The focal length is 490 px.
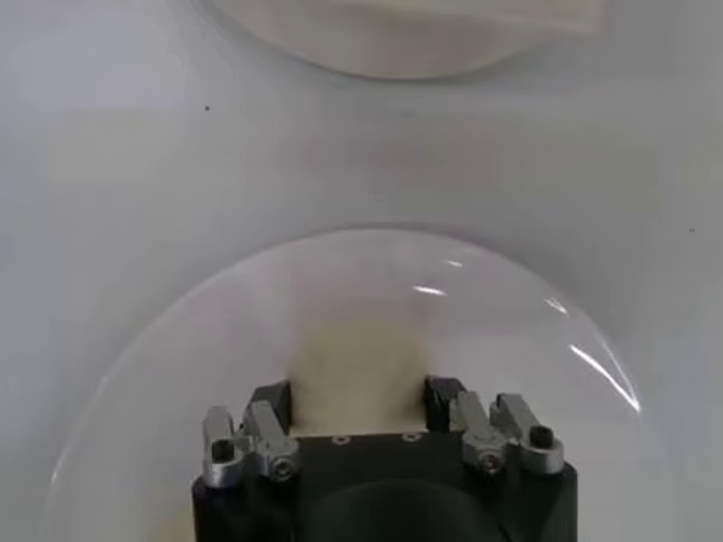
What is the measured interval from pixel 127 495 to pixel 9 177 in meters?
0.16

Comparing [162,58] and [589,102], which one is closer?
[162,58]

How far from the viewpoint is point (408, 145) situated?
0.27 meters

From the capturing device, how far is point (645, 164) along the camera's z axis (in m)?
0.30

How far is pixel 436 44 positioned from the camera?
0.27 m

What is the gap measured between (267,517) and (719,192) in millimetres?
326

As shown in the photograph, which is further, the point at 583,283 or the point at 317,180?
the point at 583,283

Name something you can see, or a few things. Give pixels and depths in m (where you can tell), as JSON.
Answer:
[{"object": "baozi", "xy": [360, 354]}, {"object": "plate", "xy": [155, 383], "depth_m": 0.222}]

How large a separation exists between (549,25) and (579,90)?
0.495ft

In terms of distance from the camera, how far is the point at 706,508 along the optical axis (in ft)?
0.96

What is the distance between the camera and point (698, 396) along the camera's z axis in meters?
0.30

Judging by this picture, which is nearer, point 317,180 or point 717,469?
point 317,180

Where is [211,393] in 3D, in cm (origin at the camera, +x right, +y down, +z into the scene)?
(-7.3, 6.0, 23.0)

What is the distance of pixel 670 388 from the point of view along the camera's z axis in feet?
0.96

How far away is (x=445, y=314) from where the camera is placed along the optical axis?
10.05 inches

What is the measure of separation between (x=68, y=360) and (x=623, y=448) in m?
0.29

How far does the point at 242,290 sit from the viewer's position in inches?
9.12

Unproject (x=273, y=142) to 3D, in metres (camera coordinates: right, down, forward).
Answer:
(-0.047, -0.068, 0.254)
